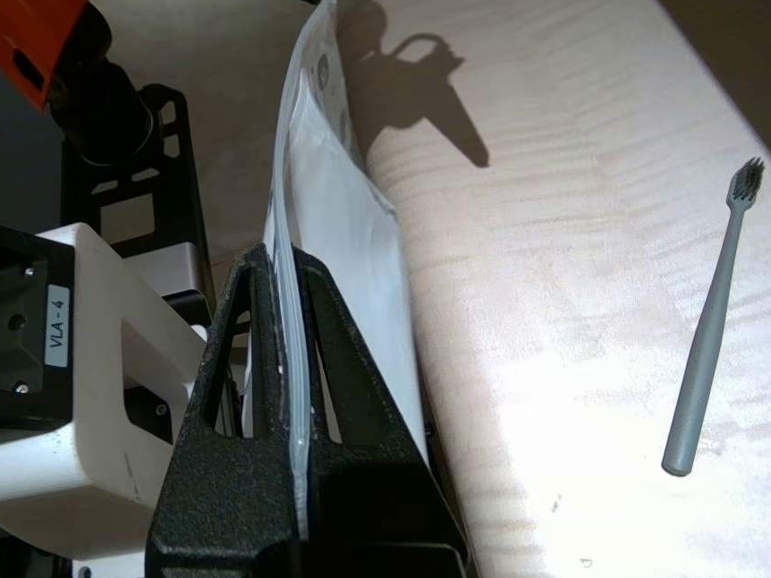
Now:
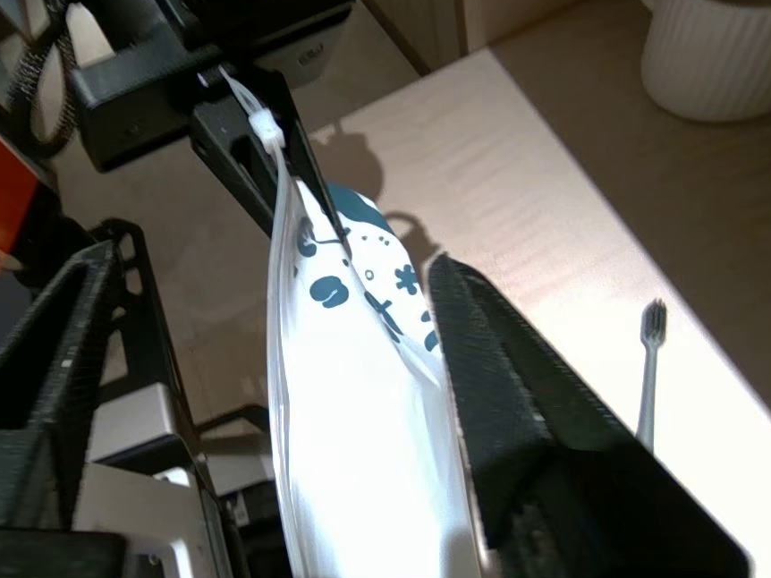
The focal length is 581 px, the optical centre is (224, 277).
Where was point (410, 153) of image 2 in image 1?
[494, 14]
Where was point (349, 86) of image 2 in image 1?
hidden
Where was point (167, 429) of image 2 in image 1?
[192, 285]
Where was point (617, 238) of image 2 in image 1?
[714, 104]
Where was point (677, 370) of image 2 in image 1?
[764, 232]
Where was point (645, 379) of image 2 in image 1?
[726, 239]
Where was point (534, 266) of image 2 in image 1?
[617, 127]
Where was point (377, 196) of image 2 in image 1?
[453, 54]
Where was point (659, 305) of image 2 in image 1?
[756, 165]
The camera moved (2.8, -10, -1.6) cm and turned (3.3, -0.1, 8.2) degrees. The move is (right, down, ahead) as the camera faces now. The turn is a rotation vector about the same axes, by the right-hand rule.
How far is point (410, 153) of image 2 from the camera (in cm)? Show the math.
In image 1: (494, 14)
Lens distortion: small
Without the rotation = (494, 14) rotated by (-3.3, 0.1, -8.2) degrees = (451, 18)
Parallax in y = 18 - 153 = -135 px
Pixels from centre = 18 - 277 = -259 px
Depth = (focal length * move down - pixels from centre * move ahead) / parallax = (581 * (-10) - (-259) * (-1.6)) / (-135) = (-5810 - 414.4) / (-135) = -6224.4 / (-135) = 46.1 cm
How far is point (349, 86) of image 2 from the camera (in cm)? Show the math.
In image 1: hidden, so can't triangulate
Depth ~ 156.3 cm
